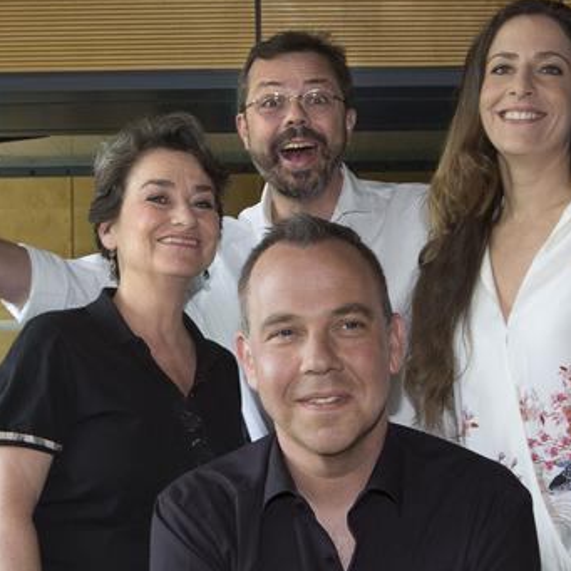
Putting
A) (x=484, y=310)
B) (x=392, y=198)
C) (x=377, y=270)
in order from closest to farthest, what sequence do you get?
(x=377, y=270), (x=484, y=310), (x=392, y=198)

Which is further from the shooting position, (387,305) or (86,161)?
(86,161)

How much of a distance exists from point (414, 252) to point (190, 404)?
547mm

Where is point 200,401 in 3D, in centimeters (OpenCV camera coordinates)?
(-12, 16, 192)

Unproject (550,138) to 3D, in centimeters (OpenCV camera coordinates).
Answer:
(36, -20, 186)

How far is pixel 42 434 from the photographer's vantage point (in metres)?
1.76

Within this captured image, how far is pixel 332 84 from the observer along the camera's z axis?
2.32m

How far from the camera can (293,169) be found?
227 cm

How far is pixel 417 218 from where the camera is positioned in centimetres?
230

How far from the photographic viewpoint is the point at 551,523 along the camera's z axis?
5.52 ft

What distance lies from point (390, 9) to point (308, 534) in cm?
234

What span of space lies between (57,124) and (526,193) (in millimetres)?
2166

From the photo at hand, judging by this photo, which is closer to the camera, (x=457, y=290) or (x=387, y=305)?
(x=387, y=305)

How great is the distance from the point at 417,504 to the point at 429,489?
2cm

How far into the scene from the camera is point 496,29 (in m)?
1.96

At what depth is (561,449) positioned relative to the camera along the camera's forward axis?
1.69 metres

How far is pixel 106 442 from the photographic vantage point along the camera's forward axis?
180cm

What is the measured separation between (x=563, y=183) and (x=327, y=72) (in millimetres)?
587

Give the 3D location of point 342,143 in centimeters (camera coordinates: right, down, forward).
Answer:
(10, -24, 232)

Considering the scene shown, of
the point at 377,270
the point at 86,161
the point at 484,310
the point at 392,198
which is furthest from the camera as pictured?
the point at 86,161

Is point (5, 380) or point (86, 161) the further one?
point (86, 161)

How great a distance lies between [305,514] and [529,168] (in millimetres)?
692

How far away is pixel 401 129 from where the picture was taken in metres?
4.06
